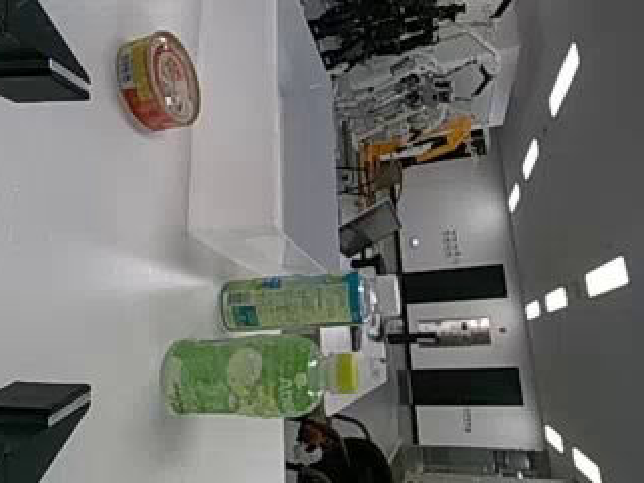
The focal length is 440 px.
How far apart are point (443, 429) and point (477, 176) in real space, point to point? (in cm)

~420.9 cm

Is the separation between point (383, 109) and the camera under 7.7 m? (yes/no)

yes

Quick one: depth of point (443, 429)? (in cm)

~734.6 cm

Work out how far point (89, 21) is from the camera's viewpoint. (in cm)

~29.5 cm

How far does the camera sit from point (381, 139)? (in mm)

~5765 mm

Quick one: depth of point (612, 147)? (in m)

~4.175 m

